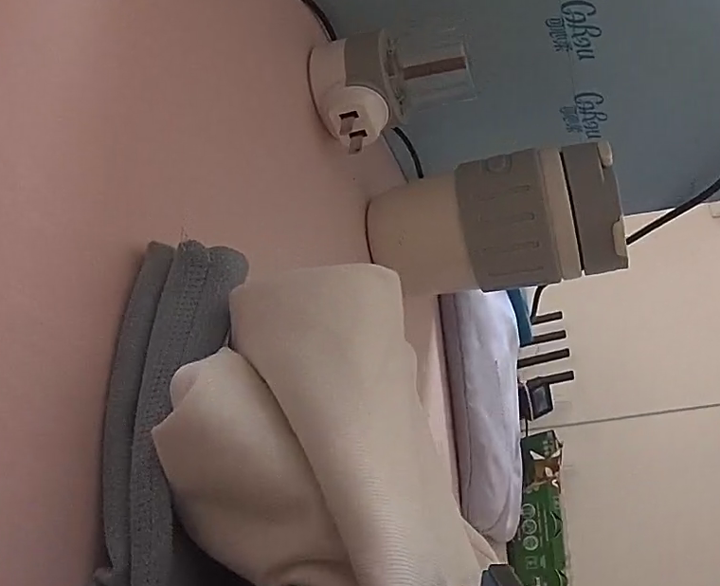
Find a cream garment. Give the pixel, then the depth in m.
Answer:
(313, 445), 0.131 m

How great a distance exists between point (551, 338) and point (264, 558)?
185.0cm

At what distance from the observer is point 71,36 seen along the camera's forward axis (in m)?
0.179

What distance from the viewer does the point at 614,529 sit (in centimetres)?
176.4

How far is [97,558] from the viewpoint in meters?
0.149

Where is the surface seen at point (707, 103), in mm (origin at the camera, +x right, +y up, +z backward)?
(253, 150, -472)

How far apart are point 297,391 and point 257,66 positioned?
21.0 centimetres

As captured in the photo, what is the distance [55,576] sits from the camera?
134 millimetres

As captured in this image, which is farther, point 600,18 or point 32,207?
point 600,18

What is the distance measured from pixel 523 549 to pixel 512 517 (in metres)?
0.124

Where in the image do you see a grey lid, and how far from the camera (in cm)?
(593, 209), 37.8 cm

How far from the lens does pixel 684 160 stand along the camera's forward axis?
536mm

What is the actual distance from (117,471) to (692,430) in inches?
76.03

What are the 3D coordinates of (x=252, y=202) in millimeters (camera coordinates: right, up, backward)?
(-43, 37, -279)

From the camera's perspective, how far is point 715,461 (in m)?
1.734

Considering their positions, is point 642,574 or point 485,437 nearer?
point 485,437

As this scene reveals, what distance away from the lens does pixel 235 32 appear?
28.9cm

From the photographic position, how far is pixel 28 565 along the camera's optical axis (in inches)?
5.06

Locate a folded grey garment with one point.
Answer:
(142, 426)

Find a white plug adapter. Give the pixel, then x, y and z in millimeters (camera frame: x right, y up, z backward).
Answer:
[369, 84], at (4, 109, -361)

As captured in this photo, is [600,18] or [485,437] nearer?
[600,18]
